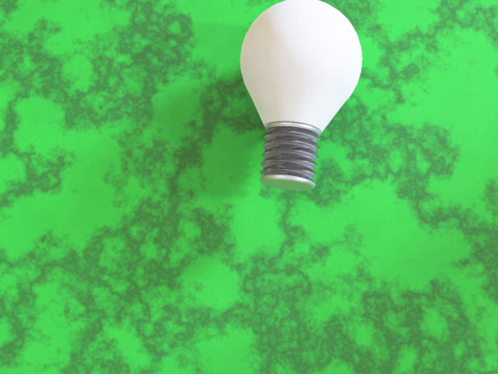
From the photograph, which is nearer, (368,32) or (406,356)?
(406,356)

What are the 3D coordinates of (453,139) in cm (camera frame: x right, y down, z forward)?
(10.1, -2.4, 36.0)

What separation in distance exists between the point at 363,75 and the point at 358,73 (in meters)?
0.04

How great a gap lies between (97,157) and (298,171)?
0.10 meters

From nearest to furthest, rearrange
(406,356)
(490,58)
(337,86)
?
1. (337,86)
2. (406,356)
3. (490,58)

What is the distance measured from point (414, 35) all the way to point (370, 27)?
2.2 centimetres

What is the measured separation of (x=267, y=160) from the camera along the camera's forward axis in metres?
0.33

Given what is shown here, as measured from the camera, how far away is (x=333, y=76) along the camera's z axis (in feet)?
1.03

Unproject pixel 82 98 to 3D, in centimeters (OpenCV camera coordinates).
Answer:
(-8.3, -4.4, 36.4)

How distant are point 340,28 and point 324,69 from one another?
2.1cm

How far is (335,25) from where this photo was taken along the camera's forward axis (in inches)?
12.47

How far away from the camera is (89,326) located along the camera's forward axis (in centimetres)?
34.3

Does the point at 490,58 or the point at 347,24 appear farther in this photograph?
the point at 490,58

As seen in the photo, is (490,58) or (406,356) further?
(490,58)

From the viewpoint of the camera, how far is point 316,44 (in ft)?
1.02

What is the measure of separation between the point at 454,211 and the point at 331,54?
0.10 meters

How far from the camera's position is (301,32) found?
311mm

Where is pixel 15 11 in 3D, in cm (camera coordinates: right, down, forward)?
(-11.9, -8.9, 37.3)

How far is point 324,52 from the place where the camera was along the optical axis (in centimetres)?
31.2

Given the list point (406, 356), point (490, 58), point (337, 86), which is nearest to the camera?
point (337, 86)

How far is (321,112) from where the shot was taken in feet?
1.05

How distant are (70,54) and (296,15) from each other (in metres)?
0.12

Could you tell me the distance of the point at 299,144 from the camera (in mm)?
320
